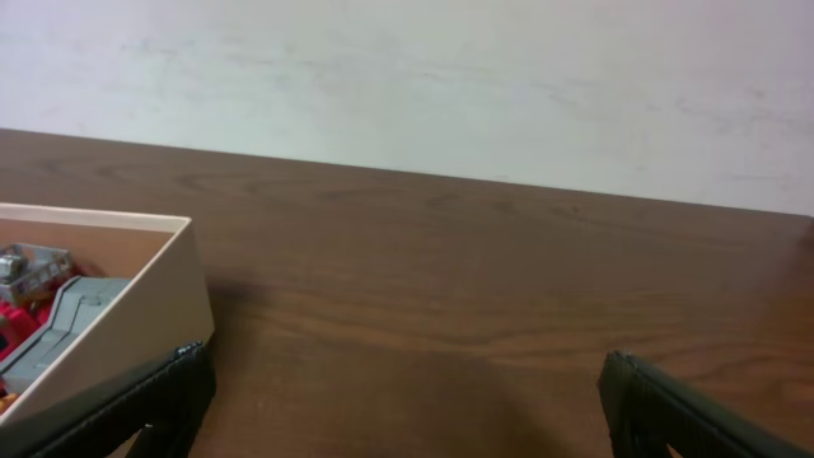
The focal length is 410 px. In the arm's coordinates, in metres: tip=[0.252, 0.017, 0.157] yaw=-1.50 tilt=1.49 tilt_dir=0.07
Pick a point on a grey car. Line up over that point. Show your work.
Grey car: pixel (57, 323)
Where the gripper would land: below the image
Offset right in the image: about -0.188 m
Offset up in the image: about 0.104 m
Image right, in the arm's axes = (cos(yaw), sin(yaw)) = (cos(-1.50), sin(-1.50)) = (0.071, -0.997)
Image up, in the arm's axes = (-sin(yaw), cos(yaw)) = (0.997, 0.071)
Move = offset right * image right + offset up * image up = -0.188 * (0.071, -0.997) + 0.104 * (0.997, 0.071) = (0.090, 0.195) m
Target = tip + move = (0.252, 0.017) + (0.090, 0.195) = (0.342, 0.212) m
Length of the move = sqrt(0.090^2 + 0.195^2) = 0.215 m
Lined up before moving (within 0.02 m)? 0.215 >= 0.02, so no
